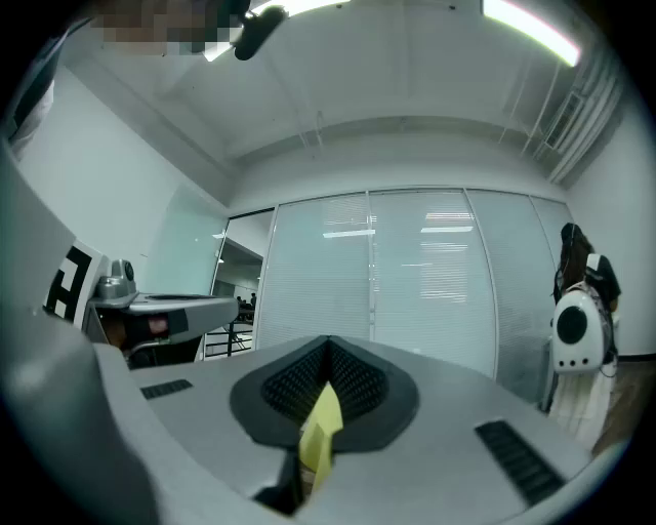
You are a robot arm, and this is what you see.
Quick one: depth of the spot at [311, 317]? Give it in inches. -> Roughly 44.8 in.
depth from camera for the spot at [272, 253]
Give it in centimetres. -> Maybe 137.8 cm.
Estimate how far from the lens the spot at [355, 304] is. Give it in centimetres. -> I'd estimate 111.2 cm.
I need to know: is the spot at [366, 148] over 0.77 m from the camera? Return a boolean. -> true
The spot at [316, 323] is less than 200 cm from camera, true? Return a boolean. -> true
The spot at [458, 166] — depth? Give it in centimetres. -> About 125.9 cm.
